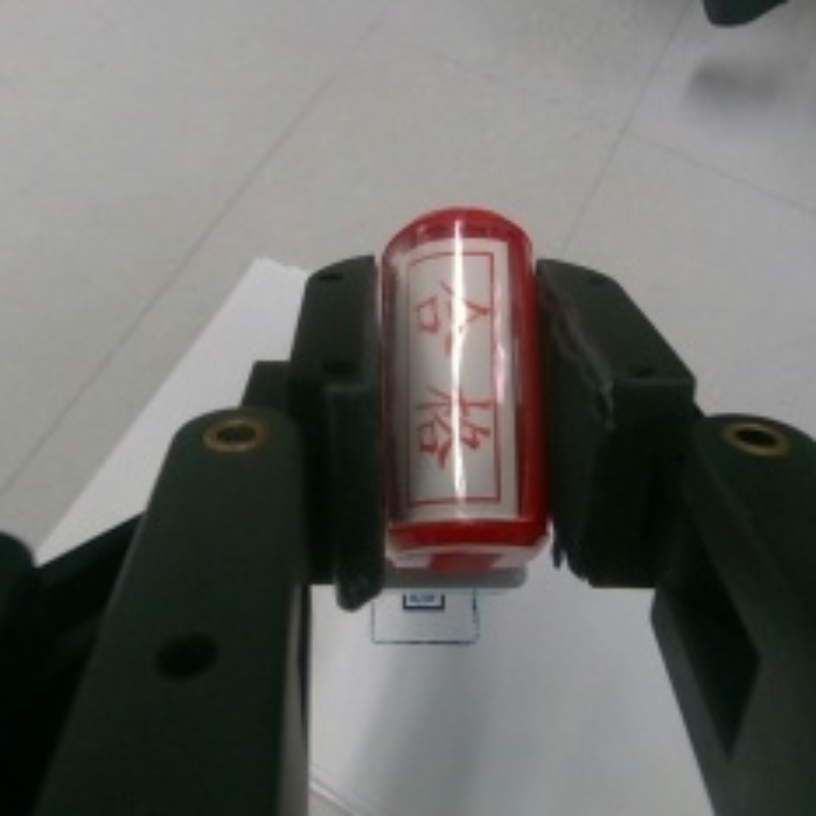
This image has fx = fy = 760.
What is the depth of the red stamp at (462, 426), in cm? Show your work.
True size ~ 5.1 cm
Edges: (457, 208), (466, 572)
Apparent size = sqrt((466 - 457)**2 + (572 - 208)**2) = 364 px
Depth = focal length * true size / apparent size = 760 * 5.1 / 364 = 10.6 cm
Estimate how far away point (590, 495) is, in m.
0.087
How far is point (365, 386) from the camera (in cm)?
8.4
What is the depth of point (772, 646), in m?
0.061
